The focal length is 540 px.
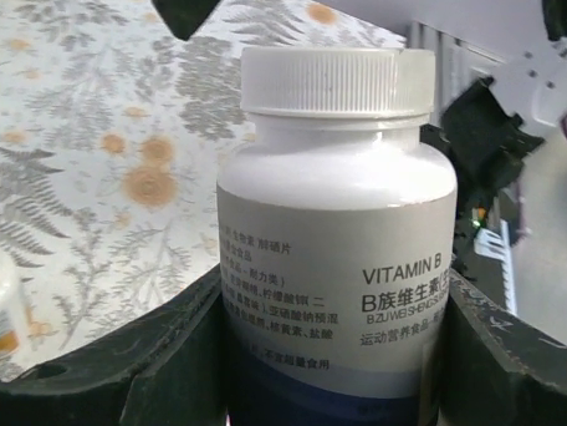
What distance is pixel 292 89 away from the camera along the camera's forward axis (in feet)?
0.301

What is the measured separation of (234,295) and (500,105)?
0.410 metres

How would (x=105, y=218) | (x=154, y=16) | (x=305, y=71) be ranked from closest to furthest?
1. (x=305, y=71)
2. (x=105, y=218)
3. (x=154, y=16)

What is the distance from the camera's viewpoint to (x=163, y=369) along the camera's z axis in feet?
0.275

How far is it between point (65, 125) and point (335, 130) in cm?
47.1

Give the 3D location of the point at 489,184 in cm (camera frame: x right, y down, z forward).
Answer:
(19.1, -2.6, 47.7)

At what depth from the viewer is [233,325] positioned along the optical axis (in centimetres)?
11.2

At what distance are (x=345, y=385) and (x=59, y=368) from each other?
1.95 inches

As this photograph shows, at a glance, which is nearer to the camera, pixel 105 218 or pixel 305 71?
pixel 305 71

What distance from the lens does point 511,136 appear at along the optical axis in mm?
441

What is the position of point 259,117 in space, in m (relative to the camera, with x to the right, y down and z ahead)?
(-0.004, -0.017, 0.099)

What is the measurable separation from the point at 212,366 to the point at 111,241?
370 millimetres

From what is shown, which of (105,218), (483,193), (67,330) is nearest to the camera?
(67,330)

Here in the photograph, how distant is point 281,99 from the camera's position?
9.3 cm

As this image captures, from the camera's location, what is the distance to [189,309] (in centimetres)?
10.7

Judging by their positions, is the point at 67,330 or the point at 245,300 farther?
the point at 67,330

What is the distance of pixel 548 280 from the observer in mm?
560

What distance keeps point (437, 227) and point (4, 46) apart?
1.828 feet

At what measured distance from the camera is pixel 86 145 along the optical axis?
50.5 cm

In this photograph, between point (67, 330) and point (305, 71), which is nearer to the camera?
point (305, 71)

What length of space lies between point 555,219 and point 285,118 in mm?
616

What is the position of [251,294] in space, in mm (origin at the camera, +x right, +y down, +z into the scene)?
(-6, 16, 104)

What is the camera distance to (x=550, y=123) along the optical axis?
0.434m
